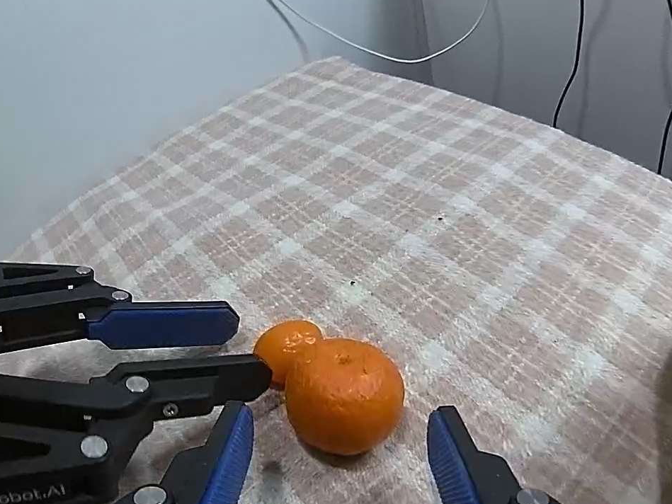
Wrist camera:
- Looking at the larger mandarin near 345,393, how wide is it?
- Best guess: 3.8 cm.
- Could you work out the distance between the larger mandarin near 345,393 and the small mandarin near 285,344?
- I get 3.7 cm.
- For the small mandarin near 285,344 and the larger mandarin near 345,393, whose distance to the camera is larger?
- The small mandarin is farther.
